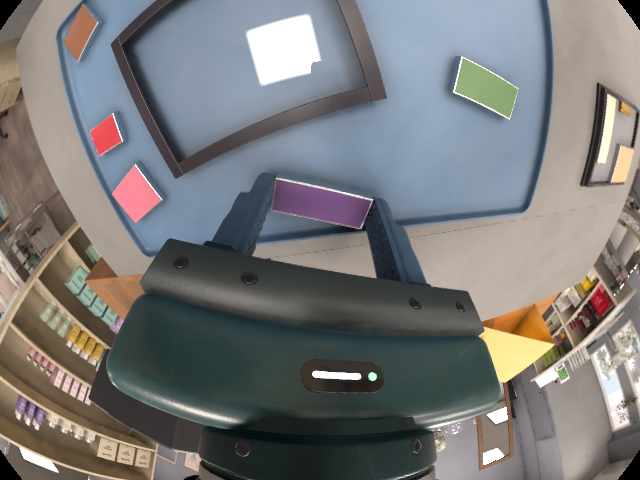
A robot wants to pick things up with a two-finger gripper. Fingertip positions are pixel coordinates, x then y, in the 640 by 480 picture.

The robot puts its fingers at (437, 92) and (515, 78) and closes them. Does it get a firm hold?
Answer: Yes

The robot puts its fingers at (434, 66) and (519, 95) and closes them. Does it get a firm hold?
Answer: Yes

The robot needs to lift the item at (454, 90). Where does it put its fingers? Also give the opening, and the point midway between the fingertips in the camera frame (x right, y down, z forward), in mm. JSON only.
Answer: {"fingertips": [[473, 120], [489, 56]], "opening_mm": 48, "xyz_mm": [104, -97, 99]}

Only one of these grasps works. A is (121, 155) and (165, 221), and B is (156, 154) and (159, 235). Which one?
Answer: A

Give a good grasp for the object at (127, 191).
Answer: [[118, 166], [158, 219]]

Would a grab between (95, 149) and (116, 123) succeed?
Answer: No

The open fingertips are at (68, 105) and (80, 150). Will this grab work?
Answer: No

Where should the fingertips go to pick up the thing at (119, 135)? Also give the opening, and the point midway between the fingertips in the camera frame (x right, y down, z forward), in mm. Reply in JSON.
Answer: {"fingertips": [[100, 108], [118, 159]], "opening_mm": 48, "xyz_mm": [-166, -84, 114]}

